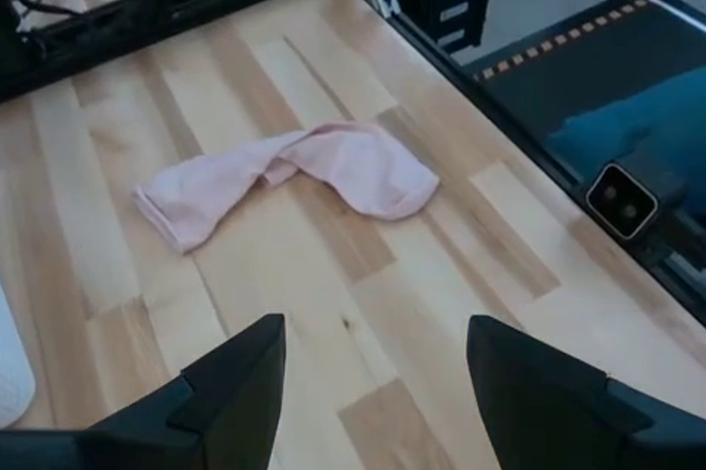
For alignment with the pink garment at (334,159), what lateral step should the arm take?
Left 1.2 centimeters
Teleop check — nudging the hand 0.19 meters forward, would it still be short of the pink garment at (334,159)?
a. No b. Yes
b
